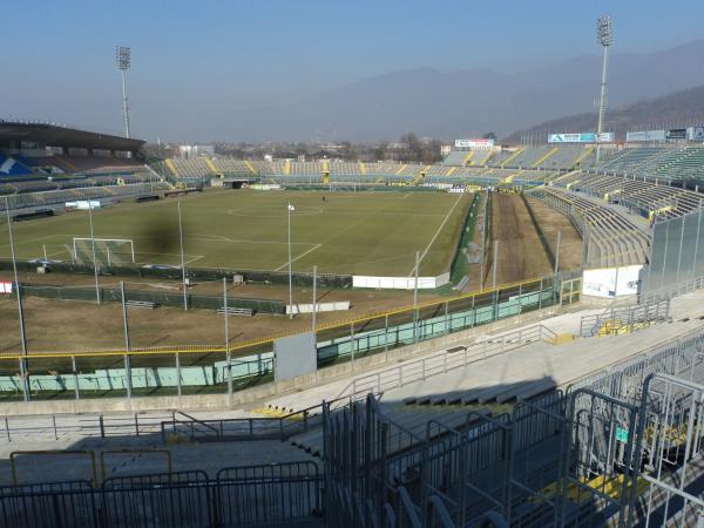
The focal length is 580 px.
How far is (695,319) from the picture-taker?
63.2 feet

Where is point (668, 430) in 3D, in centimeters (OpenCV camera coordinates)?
(502, 263, 924)

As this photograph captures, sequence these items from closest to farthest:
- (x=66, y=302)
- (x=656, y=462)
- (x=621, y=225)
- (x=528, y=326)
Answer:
(x=656, y=462) < (x=528, y=326) < (x=66, y=302) < (x=621, y=225)

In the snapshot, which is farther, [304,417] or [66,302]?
[66,302]

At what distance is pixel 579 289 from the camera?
2647 centimetres

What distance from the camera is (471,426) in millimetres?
11594

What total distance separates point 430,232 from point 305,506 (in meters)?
44.0

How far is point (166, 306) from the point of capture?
2919 cm

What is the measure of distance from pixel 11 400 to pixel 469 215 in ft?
171

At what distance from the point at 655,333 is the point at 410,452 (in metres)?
12.1

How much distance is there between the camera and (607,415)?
9773mm

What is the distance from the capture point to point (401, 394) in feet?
53.0

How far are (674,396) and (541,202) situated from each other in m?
71.6

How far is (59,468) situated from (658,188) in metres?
53.7

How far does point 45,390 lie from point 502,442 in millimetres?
15103

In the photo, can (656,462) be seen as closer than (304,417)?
Yes

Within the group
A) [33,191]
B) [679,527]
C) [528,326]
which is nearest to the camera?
[679,527]

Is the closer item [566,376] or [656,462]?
[656,462]

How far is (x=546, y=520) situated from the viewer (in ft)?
25.0

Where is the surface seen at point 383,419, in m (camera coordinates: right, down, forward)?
(0.37, 1.86, 6.96)

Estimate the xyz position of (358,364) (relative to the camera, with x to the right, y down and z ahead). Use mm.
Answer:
(229, 3553, 20641)

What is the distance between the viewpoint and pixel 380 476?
6.60 metres

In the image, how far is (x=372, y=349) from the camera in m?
21.8
